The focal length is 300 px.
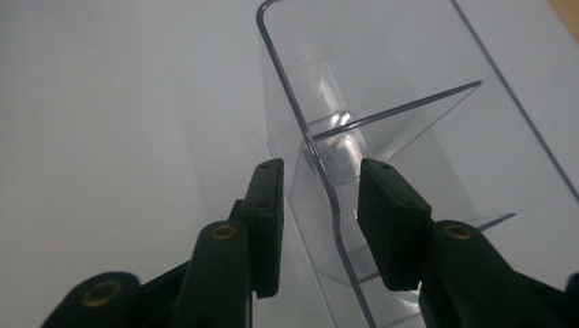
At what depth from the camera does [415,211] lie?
71mm

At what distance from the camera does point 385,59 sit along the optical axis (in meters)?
0.209

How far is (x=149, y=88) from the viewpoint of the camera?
0.188m

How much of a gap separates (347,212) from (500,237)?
0.314ft

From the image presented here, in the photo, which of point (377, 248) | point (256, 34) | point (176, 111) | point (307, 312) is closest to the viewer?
point (377, 248)

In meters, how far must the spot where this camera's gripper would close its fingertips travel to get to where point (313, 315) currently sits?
0.086

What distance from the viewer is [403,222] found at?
7.2 cm

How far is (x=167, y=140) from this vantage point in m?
0.179

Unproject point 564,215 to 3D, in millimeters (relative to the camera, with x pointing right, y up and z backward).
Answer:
(175, -33, -187)

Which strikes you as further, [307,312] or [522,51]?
[522,51]

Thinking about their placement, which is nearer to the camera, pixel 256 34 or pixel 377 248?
pixel 377 248

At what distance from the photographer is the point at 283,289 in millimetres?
160

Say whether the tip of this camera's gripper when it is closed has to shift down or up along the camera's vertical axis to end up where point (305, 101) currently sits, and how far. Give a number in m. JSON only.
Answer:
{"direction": "up", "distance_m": 0.047}

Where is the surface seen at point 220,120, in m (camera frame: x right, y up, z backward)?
(-0.043, 0.027, -0.186)

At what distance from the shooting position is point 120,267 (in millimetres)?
156

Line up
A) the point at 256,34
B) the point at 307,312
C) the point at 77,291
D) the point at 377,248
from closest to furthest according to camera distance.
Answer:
the point at 77,291 → the point at 377,248 → the point at 307,312 → the point at 256,34

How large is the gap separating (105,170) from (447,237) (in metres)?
0.176

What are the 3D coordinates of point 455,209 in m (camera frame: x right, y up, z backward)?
(0.102, -0.028, -0.181)

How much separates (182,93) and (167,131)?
0.090 ft

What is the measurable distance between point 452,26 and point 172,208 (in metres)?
0.235

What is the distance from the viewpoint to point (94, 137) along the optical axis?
17.6cm

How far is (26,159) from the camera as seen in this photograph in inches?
6.65

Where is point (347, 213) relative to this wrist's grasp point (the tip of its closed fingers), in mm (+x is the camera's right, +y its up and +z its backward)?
(25, -23, -61)

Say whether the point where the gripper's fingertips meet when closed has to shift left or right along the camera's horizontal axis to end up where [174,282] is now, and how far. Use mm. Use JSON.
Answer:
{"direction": "left", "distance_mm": 34}

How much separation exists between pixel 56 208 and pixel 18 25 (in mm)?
129

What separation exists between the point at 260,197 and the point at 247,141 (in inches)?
4.33

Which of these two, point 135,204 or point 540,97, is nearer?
point 135,204
